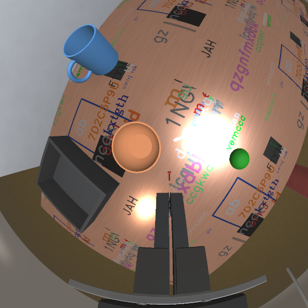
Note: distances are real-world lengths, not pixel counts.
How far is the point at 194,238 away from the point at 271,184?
0.742 ft

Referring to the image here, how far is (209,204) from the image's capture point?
0.872ft

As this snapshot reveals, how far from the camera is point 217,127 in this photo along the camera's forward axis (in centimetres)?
24.4

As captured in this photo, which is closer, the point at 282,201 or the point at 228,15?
the point at 228,15

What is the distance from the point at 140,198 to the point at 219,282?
2.269 m

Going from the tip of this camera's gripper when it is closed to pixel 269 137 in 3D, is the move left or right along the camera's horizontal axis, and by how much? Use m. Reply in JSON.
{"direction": "right", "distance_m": 0.232}

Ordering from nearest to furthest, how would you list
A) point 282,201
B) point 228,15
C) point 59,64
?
point 228,15, point 59,64, point 282,201

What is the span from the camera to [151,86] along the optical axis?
0.833ft

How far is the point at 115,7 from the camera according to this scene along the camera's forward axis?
409mm

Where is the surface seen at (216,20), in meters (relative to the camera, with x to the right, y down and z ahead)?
(0.152, -0.326, 0.201)

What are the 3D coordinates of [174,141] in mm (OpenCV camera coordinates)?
(39, -23, 262)

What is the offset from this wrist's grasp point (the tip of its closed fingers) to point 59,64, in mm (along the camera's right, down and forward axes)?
(-417, -421, 269)

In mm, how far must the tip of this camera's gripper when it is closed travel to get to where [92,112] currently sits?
253

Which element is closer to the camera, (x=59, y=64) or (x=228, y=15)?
(x=228, y=15)

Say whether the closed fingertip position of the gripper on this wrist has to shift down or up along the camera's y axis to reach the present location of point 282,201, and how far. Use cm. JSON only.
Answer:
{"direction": "down", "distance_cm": 47.6}

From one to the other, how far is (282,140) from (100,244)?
1.824 feet

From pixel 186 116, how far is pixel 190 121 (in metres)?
0.012

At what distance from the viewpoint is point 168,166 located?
0.270 meters

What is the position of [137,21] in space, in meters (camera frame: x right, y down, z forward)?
(-0.040, -0.329, 0.234)

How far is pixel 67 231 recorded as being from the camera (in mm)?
1544

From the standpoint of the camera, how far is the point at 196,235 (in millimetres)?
281

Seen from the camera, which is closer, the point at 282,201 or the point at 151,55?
the point at 151,55

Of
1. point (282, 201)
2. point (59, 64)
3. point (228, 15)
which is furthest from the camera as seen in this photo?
point (282, 201)

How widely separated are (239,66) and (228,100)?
89mm

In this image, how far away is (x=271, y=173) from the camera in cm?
23.2

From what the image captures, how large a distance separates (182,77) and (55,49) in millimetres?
528

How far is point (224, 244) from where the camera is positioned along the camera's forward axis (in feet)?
0.893
